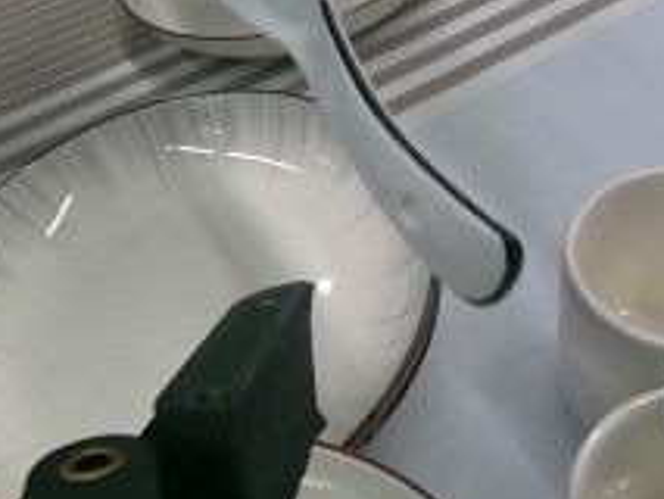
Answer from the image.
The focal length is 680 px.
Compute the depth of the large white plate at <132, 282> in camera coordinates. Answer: about 27.6 cm
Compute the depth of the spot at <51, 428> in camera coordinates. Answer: about 24.1 cm
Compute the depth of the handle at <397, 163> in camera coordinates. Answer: about 11.8 cm
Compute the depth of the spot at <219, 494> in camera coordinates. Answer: about 6.8 cm
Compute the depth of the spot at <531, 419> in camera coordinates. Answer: about 21.3 cm
